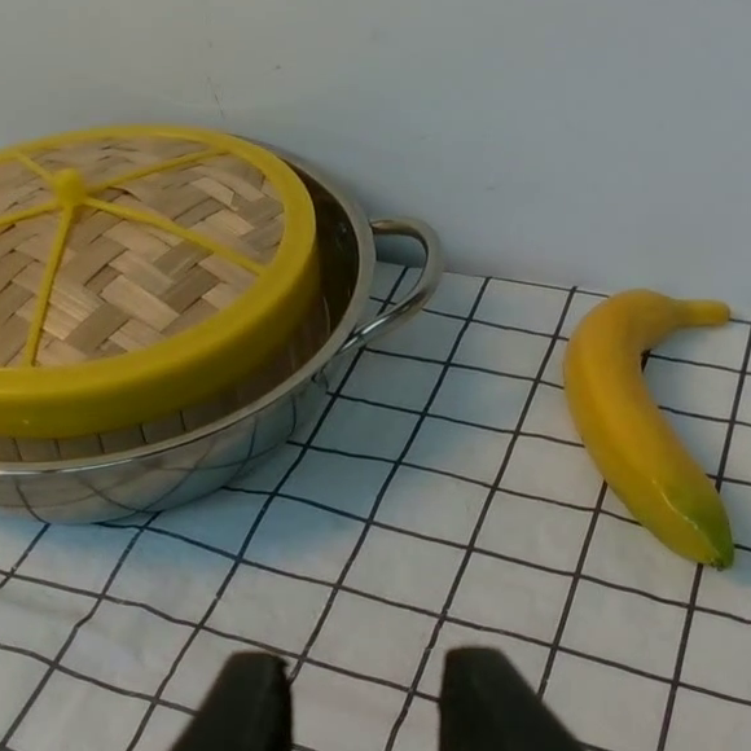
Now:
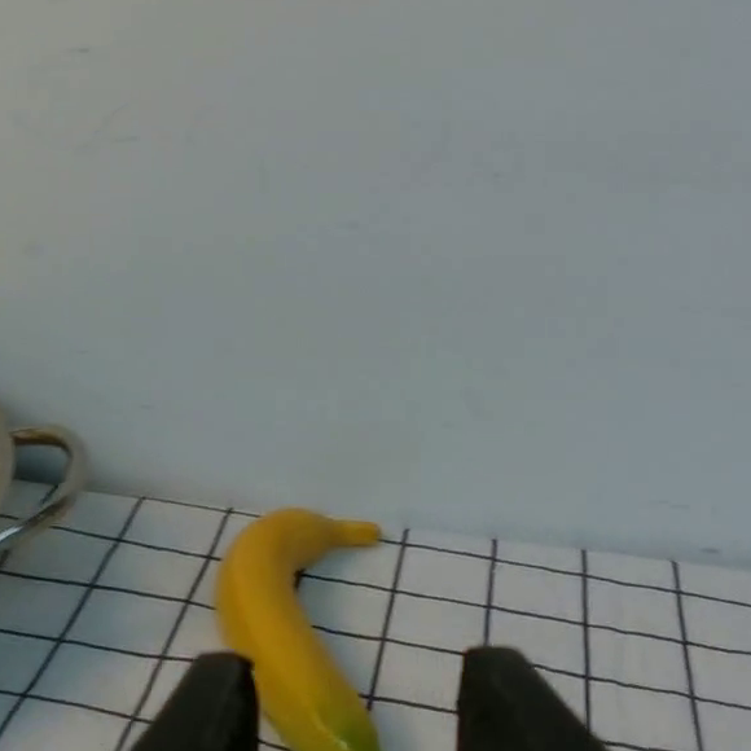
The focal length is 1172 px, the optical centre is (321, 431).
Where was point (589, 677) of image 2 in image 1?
out of view
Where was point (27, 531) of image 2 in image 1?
[392, 320]
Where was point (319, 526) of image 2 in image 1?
[666, 308]
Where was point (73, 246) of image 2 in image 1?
[429, 36]
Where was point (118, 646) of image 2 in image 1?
[475, 421]
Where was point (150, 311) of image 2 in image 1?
[503, 97]
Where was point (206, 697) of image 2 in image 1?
on the gripper
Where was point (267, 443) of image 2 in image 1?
[616, 224]
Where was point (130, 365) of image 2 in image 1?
[481, 151]
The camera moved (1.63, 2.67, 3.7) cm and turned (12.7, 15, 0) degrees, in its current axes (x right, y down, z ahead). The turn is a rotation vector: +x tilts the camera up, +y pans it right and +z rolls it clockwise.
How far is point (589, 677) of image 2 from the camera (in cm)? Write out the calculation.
In image 1: out of view, so can't triangulate
Depth by eye ~ 53.2 cm
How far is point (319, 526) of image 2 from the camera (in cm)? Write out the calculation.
In image 1: (666, 308)
Lens distortion: small
With the camera's turn undone = (666, 308) rotated by (-12.7, -15, 0) degrees = (349, 570)
Parallax in y = 570 - 526 = 44 px
Pixels from centre = 570 - 431 = 139 px
Depth = (focal length * move down - pixels from centre * move ahead) / parallax = (1172 * 2.67 - 139 * 3.7) / 44 = (3129.24 - 514.3) / 44 = 2614.94 / 44 = 59.4 cm
